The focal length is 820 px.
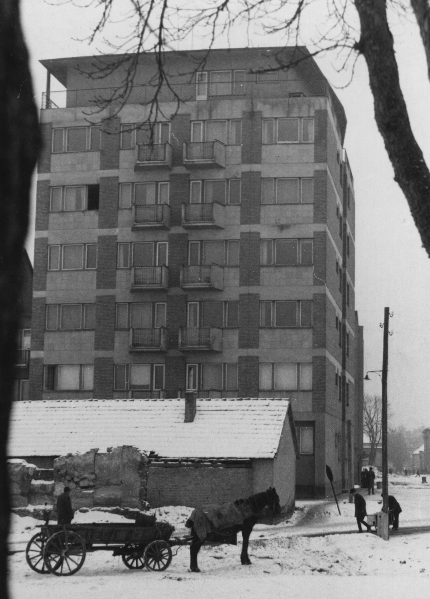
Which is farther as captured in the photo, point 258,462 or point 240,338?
point 240,338

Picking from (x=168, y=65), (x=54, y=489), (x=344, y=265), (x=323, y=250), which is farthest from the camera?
(x=344, y=265)

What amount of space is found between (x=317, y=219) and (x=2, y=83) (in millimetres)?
42596

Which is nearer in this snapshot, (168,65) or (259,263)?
(168,65)

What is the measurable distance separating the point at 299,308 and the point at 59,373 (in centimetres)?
1473

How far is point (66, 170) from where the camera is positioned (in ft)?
162

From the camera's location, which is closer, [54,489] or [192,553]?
[192,553]

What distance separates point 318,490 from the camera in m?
45.2

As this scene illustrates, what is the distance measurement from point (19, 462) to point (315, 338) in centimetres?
2177

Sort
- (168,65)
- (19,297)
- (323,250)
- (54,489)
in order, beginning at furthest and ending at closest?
(323,250), (54,489), (168,65), (19,297)

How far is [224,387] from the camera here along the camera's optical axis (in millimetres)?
47125

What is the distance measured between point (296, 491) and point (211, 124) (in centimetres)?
2157

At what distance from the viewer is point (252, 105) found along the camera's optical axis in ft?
157

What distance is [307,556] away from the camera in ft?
65.1

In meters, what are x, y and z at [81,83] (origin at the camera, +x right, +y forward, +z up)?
(-8.12, 49.94, 13.10)

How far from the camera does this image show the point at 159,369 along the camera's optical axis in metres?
48.2

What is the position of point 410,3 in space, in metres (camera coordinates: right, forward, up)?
(1.85, 7.79, 2.79)

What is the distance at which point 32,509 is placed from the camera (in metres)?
28.2

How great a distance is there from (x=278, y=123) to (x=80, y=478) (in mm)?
26210

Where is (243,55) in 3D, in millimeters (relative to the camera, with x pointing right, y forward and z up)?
(1605, 46750, 13837)

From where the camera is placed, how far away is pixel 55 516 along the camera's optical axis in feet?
91.7

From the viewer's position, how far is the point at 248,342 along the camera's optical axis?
154 feet

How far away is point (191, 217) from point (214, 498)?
22.5m
